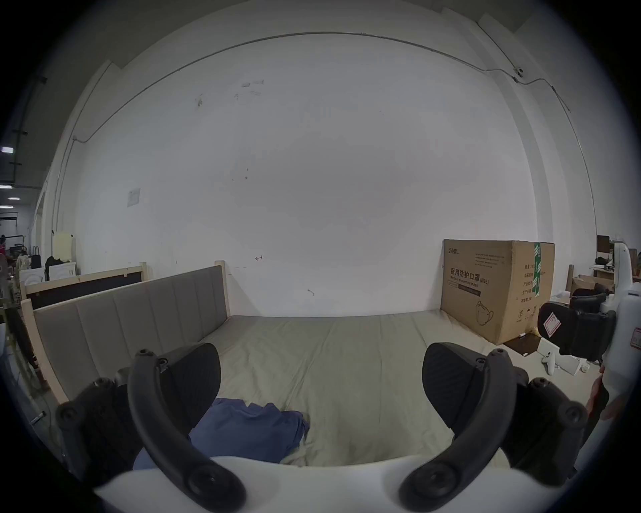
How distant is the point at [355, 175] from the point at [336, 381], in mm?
roughly 1113 millimetres
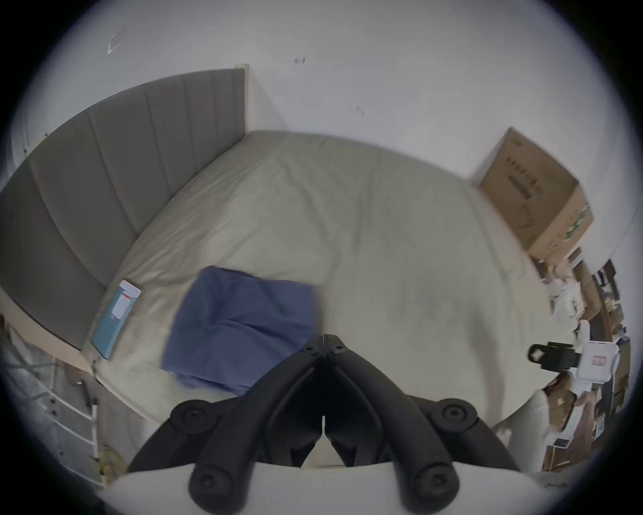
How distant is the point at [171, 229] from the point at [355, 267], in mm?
roughly 424 millimetres
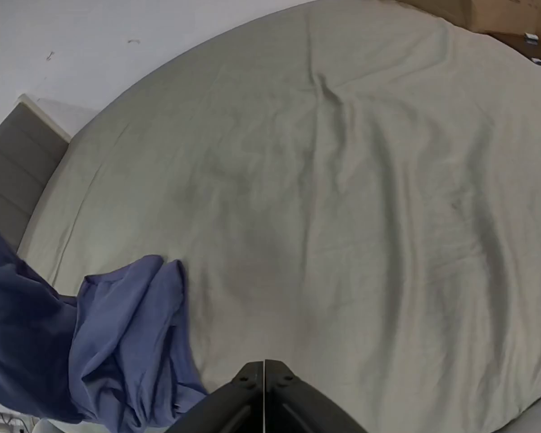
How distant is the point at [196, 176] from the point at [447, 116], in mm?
roughly 319 millimetres
